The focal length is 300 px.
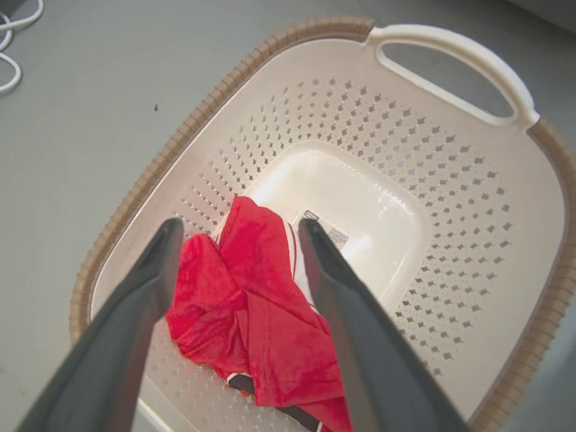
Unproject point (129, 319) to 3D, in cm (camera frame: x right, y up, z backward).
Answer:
(-3.6, -2.4, -6.6)

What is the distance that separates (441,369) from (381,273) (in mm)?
115

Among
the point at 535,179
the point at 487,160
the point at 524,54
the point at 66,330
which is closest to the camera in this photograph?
the point at 535,179

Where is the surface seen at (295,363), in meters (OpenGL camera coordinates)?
(0.006, -0.119, -0.248)

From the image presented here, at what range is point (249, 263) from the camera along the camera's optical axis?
0.893ft

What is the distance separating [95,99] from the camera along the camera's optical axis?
0.364 m

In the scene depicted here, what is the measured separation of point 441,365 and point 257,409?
149 millimetres

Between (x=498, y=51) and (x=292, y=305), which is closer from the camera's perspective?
(x=292, y=305)

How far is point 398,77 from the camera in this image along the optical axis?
21.9 centimetres

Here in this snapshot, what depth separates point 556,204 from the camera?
192 mm

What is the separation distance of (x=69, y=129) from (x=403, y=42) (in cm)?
39.5

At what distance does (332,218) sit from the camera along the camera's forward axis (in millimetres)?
326

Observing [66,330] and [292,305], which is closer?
[292,305]

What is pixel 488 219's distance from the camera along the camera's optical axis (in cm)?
24.5

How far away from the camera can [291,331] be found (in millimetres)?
251

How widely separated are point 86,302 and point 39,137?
317mm

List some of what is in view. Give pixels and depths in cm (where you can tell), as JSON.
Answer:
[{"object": "white handle", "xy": [460, 50], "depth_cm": 18.1}, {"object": "label sticker", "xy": [327, 230]}, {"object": "red garment", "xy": [257, 301], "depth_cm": 25.1}, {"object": "basket", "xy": [201, 110], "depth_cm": 19.2}]

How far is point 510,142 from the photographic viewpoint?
20.7 cm
